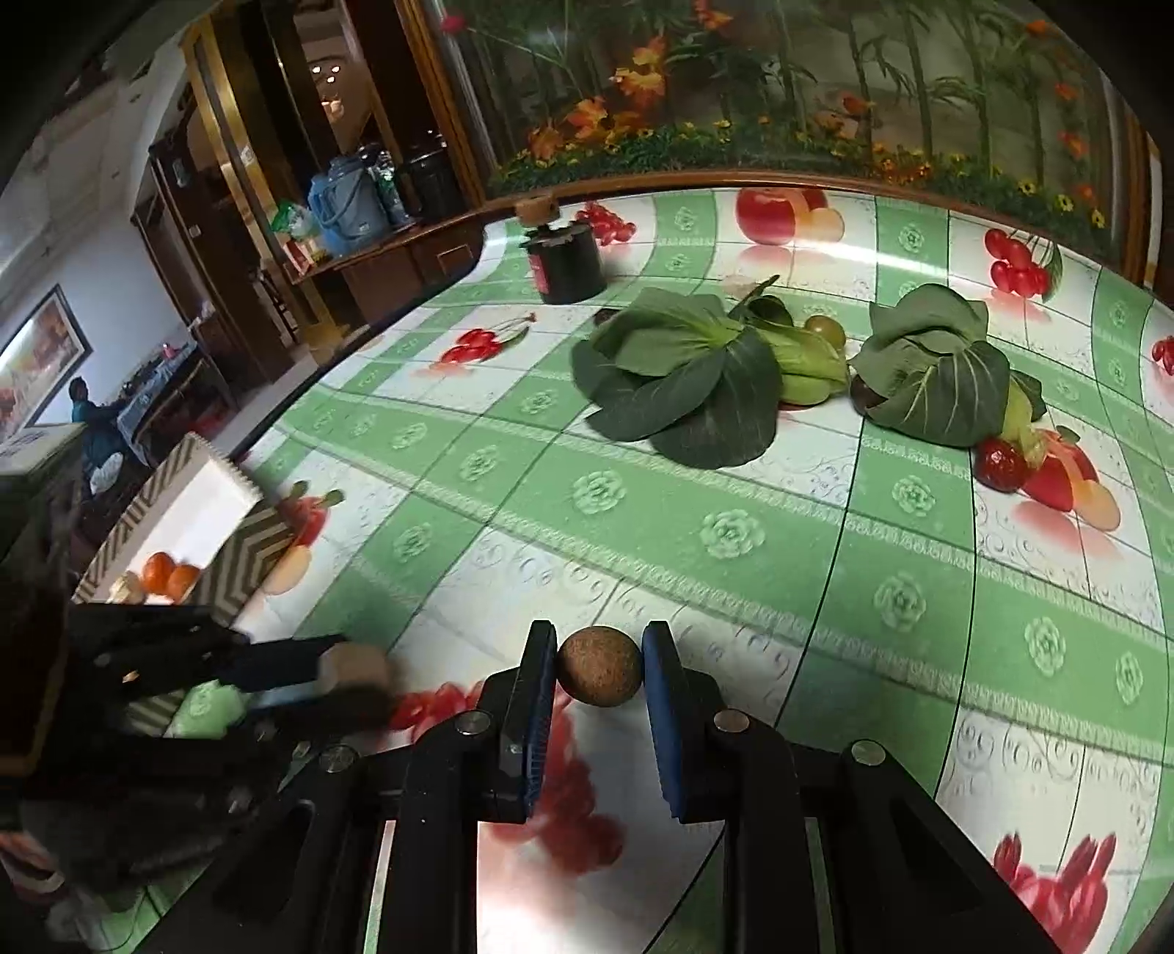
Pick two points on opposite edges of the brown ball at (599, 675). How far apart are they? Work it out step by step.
Physical size ≈ 2.1 cm
Endpoints: (599, 625), (599, 707)
Size in pixels = 707 - 625 = 82 px
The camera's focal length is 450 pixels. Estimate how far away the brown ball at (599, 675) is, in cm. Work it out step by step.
Distance from the camera = focal length * physical size / size in pixels = 450 * 2.1 / 82 = 11.5 cm
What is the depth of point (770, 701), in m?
0.119
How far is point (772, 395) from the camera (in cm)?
18.6
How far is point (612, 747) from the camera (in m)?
0.121
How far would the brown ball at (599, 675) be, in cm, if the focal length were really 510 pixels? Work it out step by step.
Distance from the camera = focal length * physical size / size in pixels = 510 * 2.1 / 82 = 13.1 cm
